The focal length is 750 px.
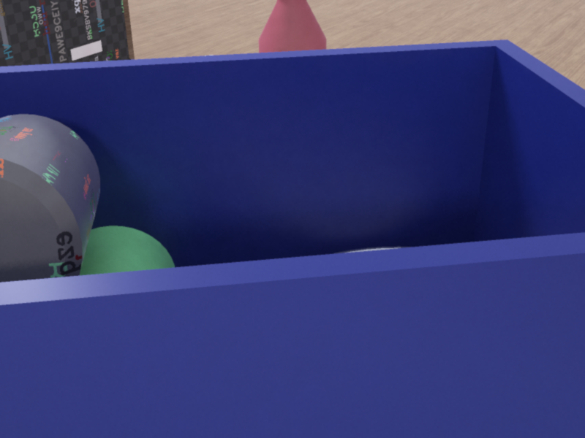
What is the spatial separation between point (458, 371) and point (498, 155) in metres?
0.248

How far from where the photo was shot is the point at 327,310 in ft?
0.795

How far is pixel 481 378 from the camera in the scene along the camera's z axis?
0.871 feet

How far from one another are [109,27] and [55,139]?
0.748 metres

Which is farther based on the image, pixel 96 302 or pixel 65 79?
pixel 65 79

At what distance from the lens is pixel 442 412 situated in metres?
0.270

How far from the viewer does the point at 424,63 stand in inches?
18.46

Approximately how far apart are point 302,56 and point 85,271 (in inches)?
7.08

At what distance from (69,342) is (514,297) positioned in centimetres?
14.4

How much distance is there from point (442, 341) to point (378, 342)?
0.022 m

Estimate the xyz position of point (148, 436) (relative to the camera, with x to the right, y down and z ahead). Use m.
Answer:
(-0.049, 0.074, 0.256)

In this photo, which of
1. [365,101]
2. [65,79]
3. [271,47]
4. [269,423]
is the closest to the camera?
[269,423]

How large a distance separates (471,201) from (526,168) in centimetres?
8.4

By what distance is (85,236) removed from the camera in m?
0.313

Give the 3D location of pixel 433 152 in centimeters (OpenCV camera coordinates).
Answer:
(9.3, -4.4, 49.9)

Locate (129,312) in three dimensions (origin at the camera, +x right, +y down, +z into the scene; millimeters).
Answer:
(-50, 29, 232)

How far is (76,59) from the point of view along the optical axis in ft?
3.350

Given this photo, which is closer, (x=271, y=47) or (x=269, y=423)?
(x=269, y=423)

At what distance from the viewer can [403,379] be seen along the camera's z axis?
0.261 metres

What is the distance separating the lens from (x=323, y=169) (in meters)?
0.493

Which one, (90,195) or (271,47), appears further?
(271,47)

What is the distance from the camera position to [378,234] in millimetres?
522

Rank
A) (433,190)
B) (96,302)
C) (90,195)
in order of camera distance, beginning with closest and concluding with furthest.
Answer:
(96,302), (90,195), (433,190)
